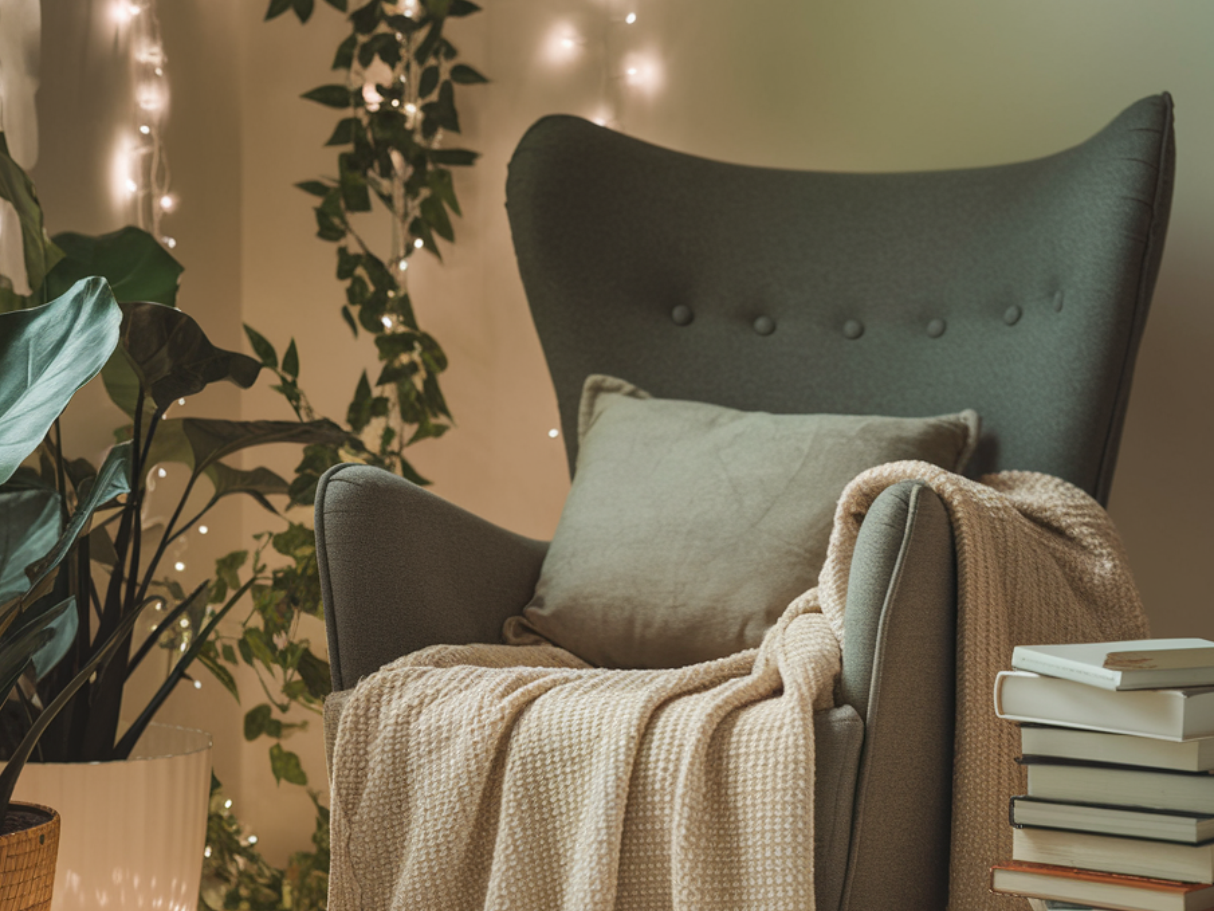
Query: What's the as-the-crow-flies distance from the cream knitted blanket @ <625, 907> to the gray armchair @ <802, 342> in feet? Format: JSON
Result: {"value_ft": 2.7}
Query: Roughly how long would you say the gray armchair is in feet? Format: JSON
Result: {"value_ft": 3.4}
Query: Work out how long the chair cushion is. (Unit: feet) Format: JSON
Result: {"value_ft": 1.6}
Query: Does a 4 feet opening suffice to grasp the gray armchair across its width? Format: JSON
Result: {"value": true}
Query: Depth to the cream knitted blanket, please. (Unit: feet) Format: JSON
Result: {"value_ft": 6.2}
Query: Would you say the chair armrest @ <896, 721> or the white ribbed ceramic pot is farther from the camera? Format: JSON
Result: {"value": "white ribbed ceramic pot"}
